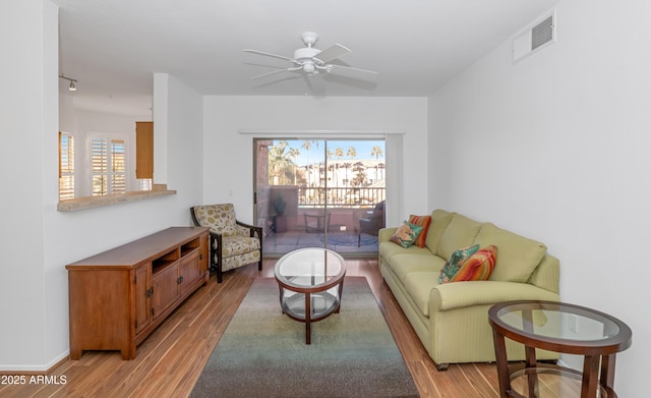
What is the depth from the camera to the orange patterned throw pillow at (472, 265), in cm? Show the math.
Edge pixels: (450, 282), (496, 247)
Physical size across the view ≈ 43.1 cm
Size in pixels = √((496 - 450)² + (282 - 247)²) = 58 px
Focal length ≈ 360 px
Distance = focal length · physical size / size in pixels = 360 · 43.1 / 58 = 267.5 cm
